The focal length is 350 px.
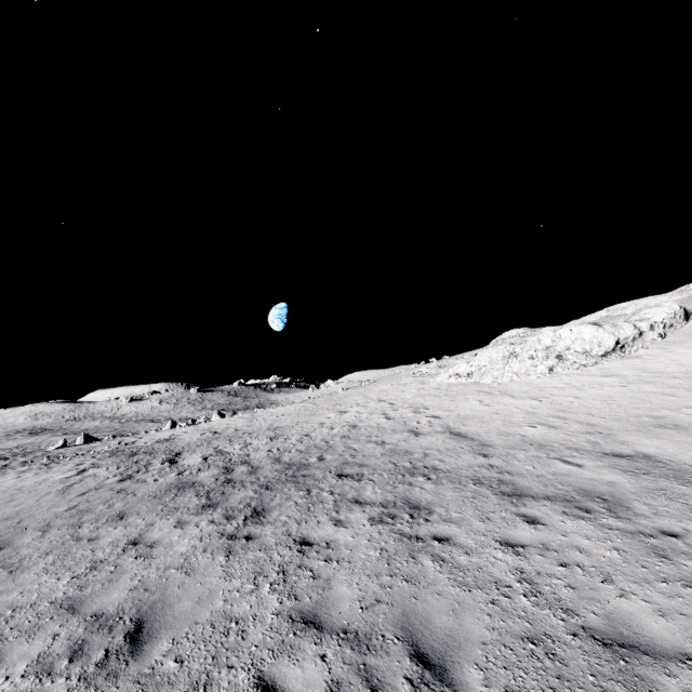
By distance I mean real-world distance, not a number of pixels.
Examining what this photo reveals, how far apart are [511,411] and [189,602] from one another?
1474 cm

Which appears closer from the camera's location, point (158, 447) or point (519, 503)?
point (519, 503)

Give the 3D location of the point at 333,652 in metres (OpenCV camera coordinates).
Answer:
(-0.16, 3.98, 4.50)

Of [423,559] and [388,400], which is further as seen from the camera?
[388,400]

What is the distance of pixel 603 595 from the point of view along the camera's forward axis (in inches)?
202

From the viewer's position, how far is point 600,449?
10.6 m

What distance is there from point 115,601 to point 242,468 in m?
7.90

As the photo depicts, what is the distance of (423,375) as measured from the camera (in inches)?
1210

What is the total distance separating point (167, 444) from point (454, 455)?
20.3 m

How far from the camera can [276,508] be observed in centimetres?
918

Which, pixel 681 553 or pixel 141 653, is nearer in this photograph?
pixel 141 653

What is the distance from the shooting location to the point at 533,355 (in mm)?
20922

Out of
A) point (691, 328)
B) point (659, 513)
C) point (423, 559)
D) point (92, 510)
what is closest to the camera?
point (423, 559)

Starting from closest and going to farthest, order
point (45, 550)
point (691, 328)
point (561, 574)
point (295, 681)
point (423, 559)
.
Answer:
point (295, 681)
point (561, 574)
point (423, 559)
point (45, 550)
point (691, 328)

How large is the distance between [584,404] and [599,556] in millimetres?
10833

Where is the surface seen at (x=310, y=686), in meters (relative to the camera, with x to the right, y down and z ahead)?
(-0.41, 3.99, 4.06)

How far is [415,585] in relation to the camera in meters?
5.69

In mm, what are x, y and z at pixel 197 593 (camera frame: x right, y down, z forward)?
(-2553, 4243, 5941)

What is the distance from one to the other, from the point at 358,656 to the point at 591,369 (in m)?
20.4

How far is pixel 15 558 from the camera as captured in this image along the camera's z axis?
785 cm

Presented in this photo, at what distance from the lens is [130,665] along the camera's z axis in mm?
4539

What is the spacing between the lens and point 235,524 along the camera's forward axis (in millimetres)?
8430

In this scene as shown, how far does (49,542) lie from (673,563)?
13.0 meters
